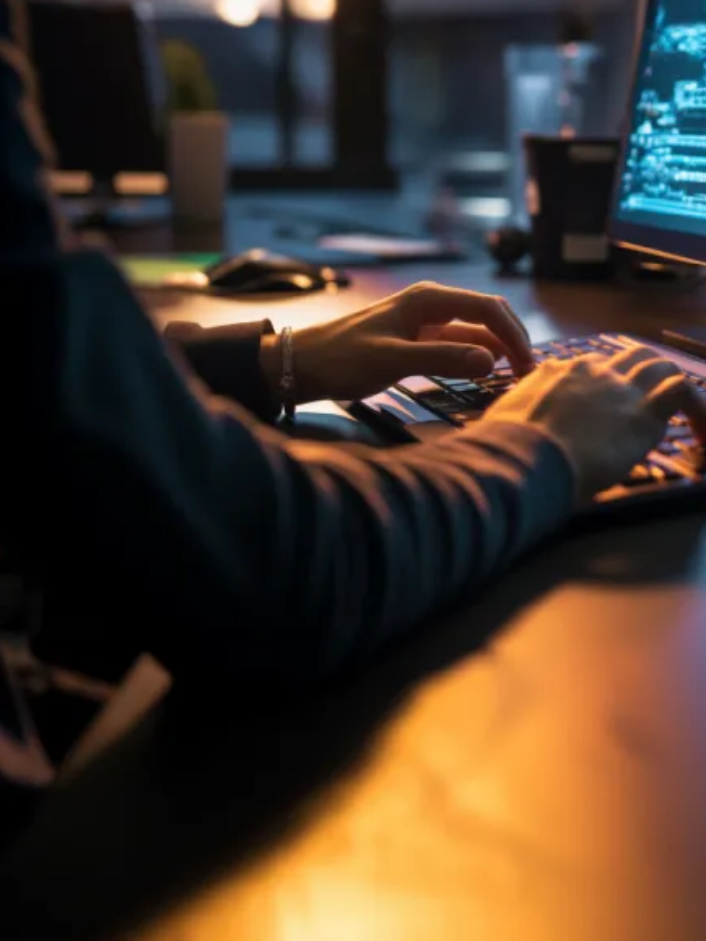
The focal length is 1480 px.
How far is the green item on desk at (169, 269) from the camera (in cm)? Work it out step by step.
Endpoints: (119, 262), (220, 259)
Real span ≈ 12.0 cm
Apparent span = √((220 − 119)² + (262 − 259)²) = 101 px
Depth = focal length × real span ÷ apparent span = 1480 × 12.0 ÷ 101 = 175.8 cm
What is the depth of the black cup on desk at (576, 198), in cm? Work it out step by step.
Endpoints: (571, 137), (565, 280)
Real span ≈ 15.6 cm
Apparent span = √((571 − 565)² + (280 − 137)²) = 143 px
Depth = focal length × real span ÷ apparent span = 1480 × 15.6 ÷ 143 = 161.5 cm
